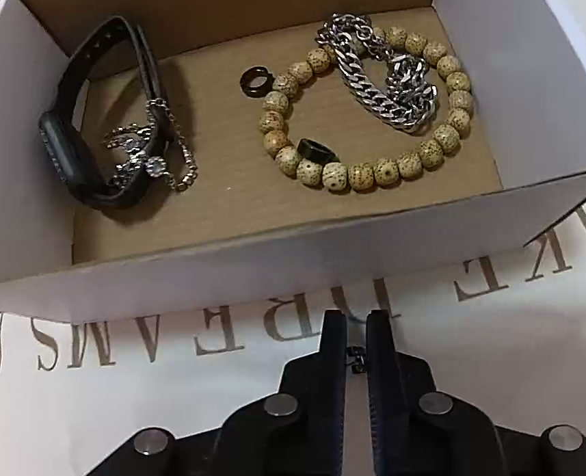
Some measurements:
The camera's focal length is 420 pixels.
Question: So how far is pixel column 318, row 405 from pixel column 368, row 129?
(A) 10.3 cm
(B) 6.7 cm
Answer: A

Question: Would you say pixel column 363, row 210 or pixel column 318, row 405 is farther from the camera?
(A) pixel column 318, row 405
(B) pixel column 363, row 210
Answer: B

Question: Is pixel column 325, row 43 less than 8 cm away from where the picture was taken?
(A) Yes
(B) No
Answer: B

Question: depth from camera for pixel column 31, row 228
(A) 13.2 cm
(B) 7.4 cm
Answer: A

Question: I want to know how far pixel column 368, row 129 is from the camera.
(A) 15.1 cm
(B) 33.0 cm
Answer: A

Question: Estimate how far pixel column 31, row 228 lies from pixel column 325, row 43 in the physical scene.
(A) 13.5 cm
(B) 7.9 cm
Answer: A

